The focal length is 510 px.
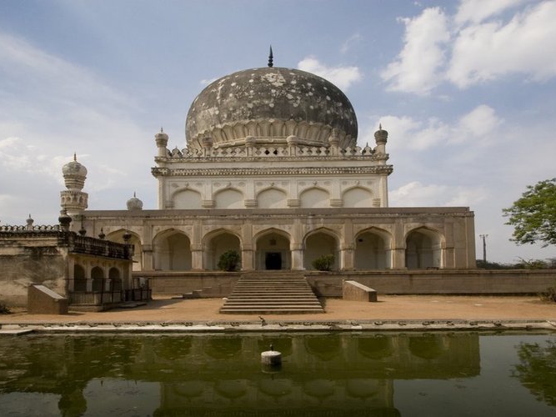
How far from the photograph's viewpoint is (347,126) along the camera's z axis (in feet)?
86.1

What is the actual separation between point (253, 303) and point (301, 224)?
736 centimetres

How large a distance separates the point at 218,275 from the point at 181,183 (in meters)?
7.47

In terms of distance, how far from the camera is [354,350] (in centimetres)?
645

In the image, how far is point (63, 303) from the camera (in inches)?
416

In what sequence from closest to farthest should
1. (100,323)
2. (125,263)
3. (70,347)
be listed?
(70,347)
(100,323)
(125,263)

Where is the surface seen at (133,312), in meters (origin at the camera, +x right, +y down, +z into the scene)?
(-3.13, 2.25, 11.00)

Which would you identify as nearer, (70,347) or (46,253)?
(70,347)

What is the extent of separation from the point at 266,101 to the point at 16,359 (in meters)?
20.1

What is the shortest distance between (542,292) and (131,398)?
1450 cm

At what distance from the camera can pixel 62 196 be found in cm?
2322

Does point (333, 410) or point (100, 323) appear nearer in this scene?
point (333, 410)

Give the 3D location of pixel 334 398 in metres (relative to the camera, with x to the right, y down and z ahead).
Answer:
(0.50, 1.67, 4.48)

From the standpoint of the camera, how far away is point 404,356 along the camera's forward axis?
6.13 meters

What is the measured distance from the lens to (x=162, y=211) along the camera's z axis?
1895 centimetres

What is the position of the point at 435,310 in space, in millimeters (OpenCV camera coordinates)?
(3433, 2224, 11134)

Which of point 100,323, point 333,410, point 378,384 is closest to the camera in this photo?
point 333,410

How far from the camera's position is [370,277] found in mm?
16231

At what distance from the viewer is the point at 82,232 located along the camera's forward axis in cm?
1253

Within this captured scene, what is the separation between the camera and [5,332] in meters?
7.91

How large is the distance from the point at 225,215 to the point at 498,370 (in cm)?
1403

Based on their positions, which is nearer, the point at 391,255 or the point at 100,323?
the point at 100,323

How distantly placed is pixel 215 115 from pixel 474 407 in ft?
73.7
